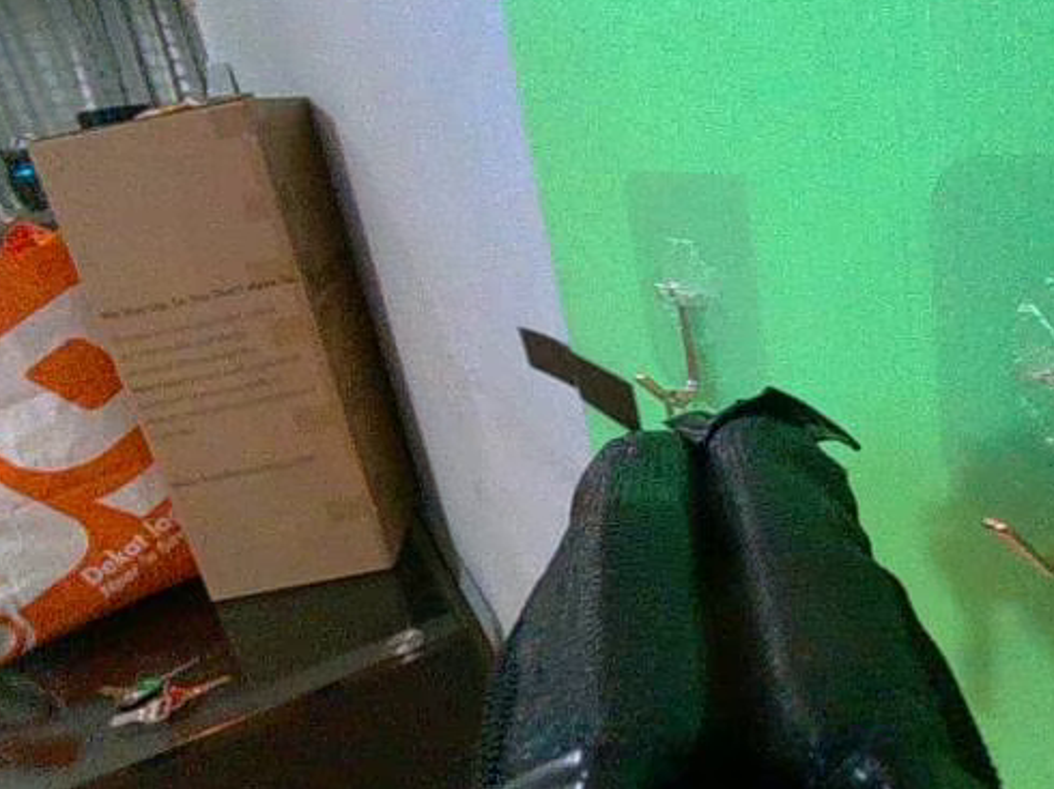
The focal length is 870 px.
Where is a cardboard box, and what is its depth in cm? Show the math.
Position in the image: (201, 220)
Edge pixels: (166, 116), (302, 582)
Size in pixels = √((302 - 166)² + (582 - 116)²) = 485 px
Actual size ≈ 38.6 cm
Distance from the camera = focal length · actual size / size in pixels = 870 · 38.6 / 485 = 69.2 cm
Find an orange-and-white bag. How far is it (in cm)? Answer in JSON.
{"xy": [52, 525], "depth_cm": 72.0}
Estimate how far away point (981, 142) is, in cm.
11.5
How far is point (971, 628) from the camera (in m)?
0.14
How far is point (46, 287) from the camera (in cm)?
69.4
